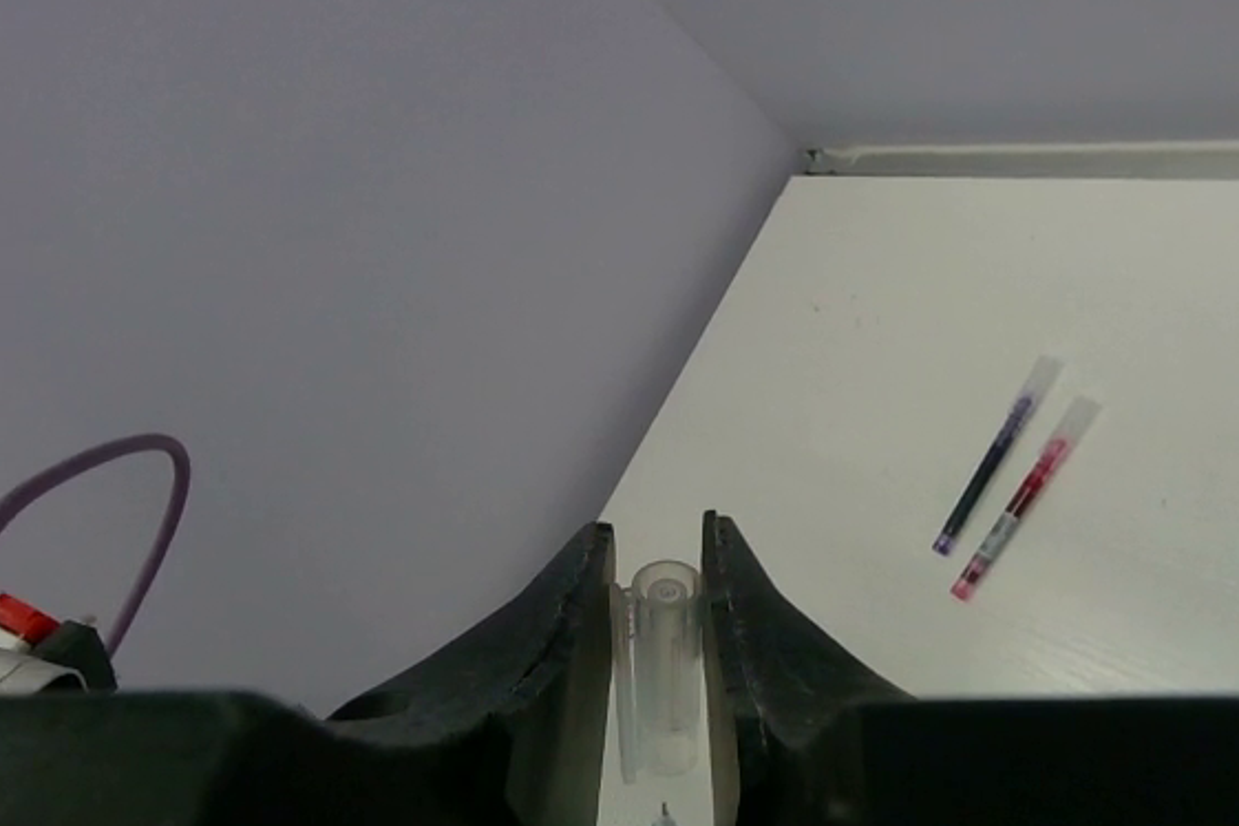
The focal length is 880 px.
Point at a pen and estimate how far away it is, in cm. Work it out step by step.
Position in the image: (1081, 411)
Edge pixels: (958, 598), (1089, 401)
Apparent size = √((1089 − 958)² + (598 − 401)²) = 237 px
Physical size ≈ 13.9 cm
Depth = focal length × physical size / apparent size = 880 × 13.9 / 237 = 51.6 cm
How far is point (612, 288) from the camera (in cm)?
78.7
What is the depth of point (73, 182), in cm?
56.4
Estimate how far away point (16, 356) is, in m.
0.572
